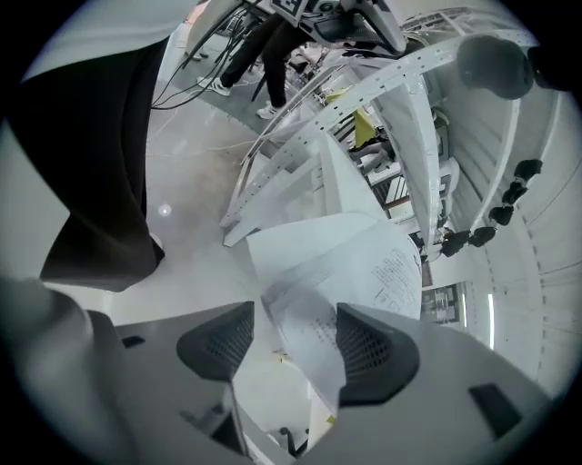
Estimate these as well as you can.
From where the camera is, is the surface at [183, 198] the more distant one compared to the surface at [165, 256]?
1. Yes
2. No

1

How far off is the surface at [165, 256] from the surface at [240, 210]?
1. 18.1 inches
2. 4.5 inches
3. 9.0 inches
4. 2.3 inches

1

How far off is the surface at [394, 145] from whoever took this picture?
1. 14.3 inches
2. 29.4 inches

2

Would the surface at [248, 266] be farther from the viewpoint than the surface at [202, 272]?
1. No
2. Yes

2

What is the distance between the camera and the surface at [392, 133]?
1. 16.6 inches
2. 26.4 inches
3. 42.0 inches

2

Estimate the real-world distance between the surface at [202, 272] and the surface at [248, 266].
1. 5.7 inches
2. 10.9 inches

2

